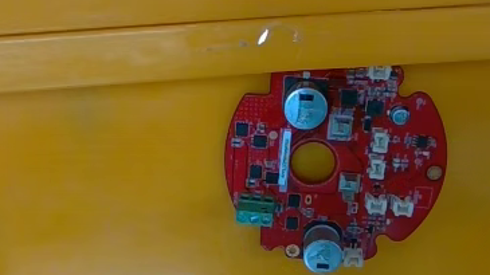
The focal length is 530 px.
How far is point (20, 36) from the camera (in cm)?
14.3
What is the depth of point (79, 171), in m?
0.223
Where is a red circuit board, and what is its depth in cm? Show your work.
Pixel: (411, 173)
Edges: (224, 162), (446, 162)
Apparent size = 446 − 224 = 222 px
Physical size ≈ 9.4 cm
Depth = focal length × physical size / apparent size = 530 × 9.4 / 222 = 22.4 cm
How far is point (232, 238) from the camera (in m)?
0.240
